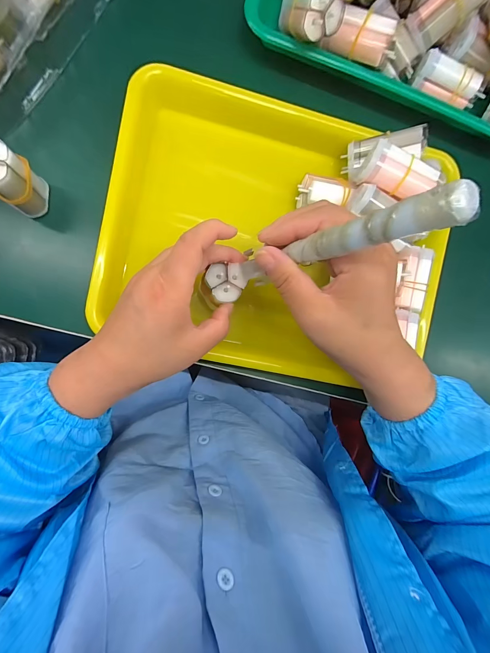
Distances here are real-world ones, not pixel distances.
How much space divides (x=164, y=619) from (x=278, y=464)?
15.8cm

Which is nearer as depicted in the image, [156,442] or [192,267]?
[192,267]

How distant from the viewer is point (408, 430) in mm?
244

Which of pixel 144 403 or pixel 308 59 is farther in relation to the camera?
pixel 144 403

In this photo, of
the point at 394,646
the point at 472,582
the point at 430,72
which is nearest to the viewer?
the point at 394,646

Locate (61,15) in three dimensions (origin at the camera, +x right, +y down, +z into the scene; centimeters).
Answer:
(-17.0, -28.4, 28.1)

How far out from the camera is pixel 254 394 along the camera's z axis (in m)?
0.46

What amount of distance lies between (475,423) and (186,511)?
231 millimetres

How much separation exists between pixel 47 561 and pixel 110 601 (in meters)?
0.05

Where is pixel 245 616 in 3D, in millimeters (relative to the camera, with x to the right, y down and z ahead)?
(0, 186, 179)

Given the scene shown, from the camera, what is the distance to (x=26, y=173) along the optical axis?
24.0 centimetres

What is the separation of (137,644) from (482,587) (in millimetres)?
231

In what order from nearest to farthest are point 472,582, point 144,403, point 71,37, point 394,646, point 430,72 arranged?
point 394,646 → point 472,582 → point 71,37 → point 430,72 → point 144,403

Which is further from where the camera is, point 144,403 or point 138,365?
point 144,403

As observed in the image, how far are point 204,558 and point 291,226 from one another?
23.8cm

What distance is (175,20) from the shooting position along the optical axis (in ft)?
1.03

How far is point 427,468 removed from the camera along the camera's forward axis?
0.782ft

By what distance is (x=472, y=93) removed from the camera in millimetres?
325

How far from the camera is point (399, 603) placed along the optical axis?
17.6 cm

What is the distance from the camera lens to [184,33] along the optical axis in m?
0.32

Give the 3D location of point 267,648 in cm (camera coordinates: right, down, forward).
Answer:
(1.3, 19.1, 16.6)

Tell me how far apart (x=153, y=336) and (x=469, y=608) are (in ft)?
0.92

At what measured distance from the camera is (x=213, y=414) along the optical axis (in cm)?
36.6
